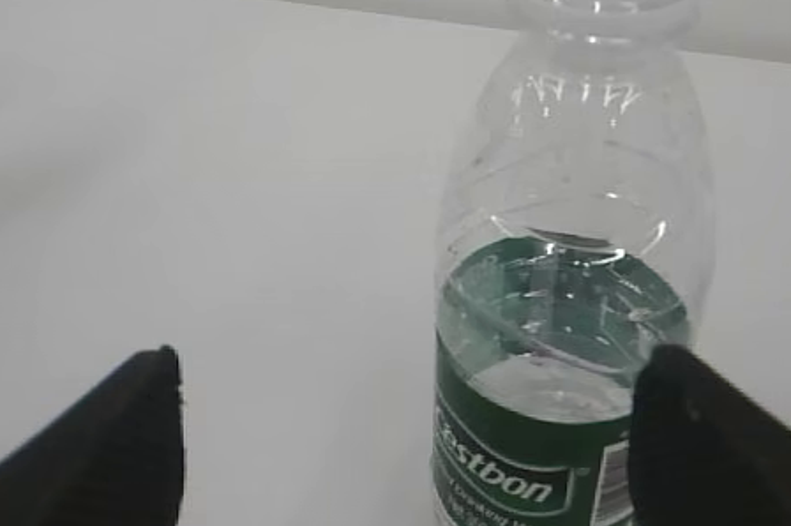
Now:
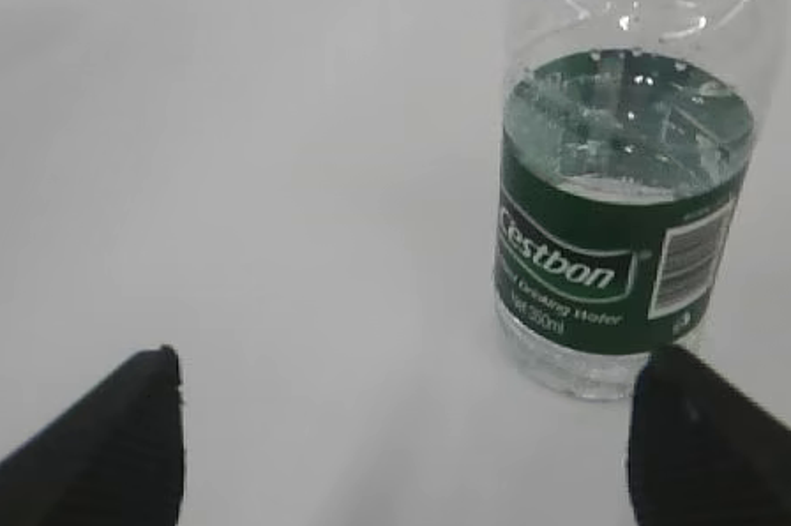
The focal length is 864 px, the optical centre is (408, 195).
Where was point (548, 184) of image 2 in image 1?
[484, 397]
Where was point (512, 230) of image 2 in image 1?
[448, 433]
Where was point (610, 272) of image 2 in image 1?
[547, 487]
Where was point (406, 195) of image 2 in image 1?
[346, 361]
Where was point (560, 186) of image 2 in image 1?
[496, 400]
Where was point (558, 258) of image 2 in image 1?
[495, 469]
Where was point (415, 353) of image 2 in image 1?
out of view
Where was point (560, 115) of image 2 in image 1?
[493, 330]
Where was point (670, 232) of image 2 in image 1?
[607, 448]
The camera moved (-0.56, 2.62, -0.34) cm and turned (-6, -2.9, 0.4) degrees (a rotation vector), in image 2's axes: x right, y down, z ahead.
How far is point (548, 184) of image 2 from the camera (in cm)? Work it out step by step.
In image 1: (484, 397)
Lens distortion: small
Without the rotation = (484, 397) rotated by (6, 2.9, -0.4) degrees = (528, 304)
Parallax in y = 304 - 184 = 120 px
Pixels from centre = 304 - 195 = 109 px
Depth = (focal length · move down - pixels from centre · move ahead) / parallax = (864 · 2.62 - 109 · (-0.34)) / 120 = (2263.68 - (-37.06)) / 120 = 2300.74 / 120 = 19.2 cm
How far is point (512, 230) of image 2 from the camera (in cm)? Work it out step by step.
In image 1: (448, 433)
Lens distortion: small
Without the rotation = (448, 433) rotated by (6, 2.9, -0.4) degrees = (492, 338)
Parallax in y = 338 - 230 = 108 px
Pixels from centre = 338 - 195 = 143 px
Depth = (focal length · move down - pixels from centre · move ahead) / parallax = (864 · 2.62 - 143 · (-0.34)) / 108 = (2263.68 - (-48.62)) / 108 = 2312.3 / 108 = 21.4 cm
